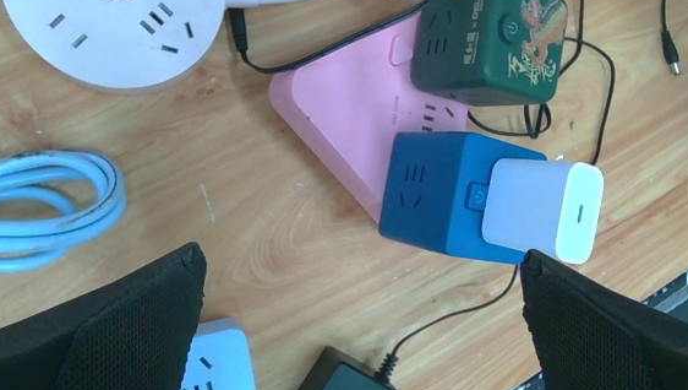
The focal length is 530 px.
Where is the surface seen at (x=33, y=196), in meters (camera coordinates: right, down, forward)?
(-0.155, 0.001, 0.268)

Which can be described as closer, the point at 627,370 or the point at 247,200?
the point at 627,370

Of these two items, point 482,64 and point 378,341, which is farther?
point 378,341

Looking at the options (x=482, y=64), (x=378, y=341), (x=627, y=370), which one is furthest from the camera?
(x=378, y=341)

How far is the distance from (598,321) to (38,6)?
0.861ft

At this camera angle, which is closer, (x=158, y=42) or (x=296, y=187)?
(x=158, y=42)

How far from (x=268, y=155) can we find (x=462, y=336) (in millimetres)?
180

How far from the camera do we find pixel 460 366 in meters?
0.361

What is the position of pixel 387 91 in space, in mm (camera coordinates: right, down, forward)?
(24, -56, 286)

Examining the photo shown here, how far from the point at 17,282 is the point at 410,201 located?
20.6 cm

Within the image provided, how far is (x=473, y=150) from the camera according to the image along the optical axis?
245mm

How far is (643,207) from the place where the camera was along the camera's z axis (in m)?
0.403

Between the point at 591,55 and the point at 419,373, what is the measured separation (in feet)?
0.847

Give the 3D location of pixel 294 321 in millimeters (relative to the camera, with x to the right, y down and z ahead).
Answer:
(-29, 76, 322)

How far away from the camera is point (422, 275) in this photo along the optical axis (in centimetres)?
34.7

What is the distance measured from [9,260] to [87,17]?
11.8 cm

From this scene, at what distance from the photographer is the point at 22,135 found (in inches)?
10.68

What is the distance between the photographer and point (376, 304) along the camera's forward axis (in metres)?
0.338

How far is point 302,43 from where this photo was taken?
12.29 inches

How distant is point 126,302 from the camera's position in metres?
0.101

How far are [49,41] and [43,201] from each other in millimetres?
81

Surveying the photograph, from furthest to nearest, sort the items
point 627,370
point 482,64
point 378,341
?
point 378,341 → point 482,64 → point 627,370

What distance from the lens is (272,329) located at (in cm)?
31.8
